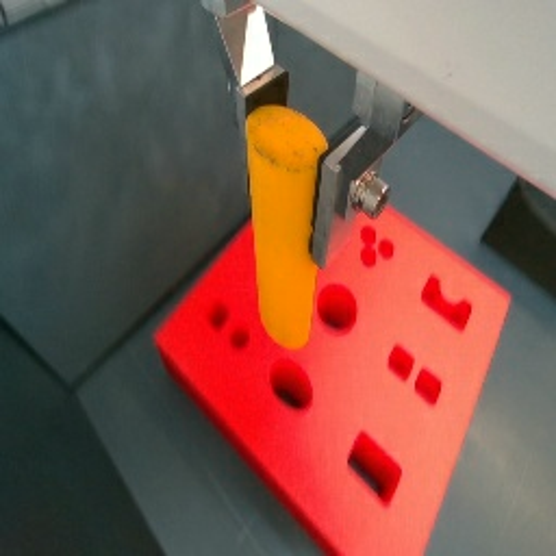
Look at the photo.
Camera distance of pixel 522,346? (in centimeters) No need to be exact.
35 cm
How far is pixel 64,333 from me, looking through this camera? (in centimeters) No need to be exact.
30 cm
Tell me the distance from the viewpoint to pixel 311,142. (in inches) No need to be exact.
5 in
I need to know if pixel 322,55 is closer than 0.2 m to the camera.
no
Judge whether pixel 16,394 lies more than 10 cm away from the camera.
yes
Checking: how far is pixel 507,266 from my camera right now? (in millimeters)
393 mm
